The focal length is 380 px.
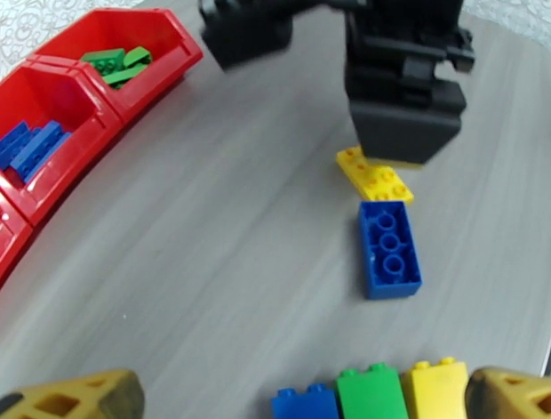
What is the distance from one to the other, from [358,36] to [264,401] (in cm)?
20.1

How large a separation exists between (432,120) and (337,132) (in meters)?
0.15

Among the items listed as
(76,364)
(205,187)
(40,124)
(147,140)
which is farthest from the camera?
(40,124)

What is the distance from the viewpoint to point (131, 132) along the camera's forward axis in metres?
0.34

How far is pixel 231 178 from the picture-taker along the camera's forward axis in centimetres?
29.6

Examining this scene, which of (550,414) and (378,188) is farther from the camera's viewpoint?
(378,188)

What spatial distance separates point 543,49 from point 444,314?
0.52 m

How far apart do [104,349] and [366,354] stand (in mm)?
172

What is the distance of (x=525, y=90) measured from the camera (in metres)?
0.36

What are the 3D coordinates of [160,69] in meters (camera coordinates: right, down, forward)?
(-0.114, -0.136, 0.332)

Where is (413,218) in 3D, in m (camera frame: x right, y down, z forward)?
(0.103, 0.006, 0.264)

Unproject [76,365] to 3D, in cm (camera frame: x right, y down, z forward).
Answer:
(-13.9, 10.5, 21.0)

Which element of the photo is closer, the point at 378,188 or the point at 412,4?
the point at 412,4

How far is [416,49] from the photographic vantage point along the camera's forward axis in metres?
0.15

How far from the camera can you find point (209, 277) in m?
0.25

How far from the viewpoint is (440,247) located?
0.25 m

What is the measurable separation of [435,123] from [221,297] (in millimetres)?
167

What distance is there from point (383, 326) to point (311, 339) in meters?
0.05

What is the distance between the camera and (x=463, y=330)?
0.691 ft

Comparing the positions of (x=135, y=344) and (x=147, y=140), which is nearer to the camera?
(x=135, y=344)

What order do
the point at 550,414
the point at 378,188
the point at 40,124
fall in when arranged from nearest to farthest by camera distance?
the point at 550,414 < the point at 378,188 < the point at 40,124

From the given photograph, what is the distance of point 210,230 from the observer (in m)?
0.27

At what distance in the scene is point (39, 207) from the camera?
251mm
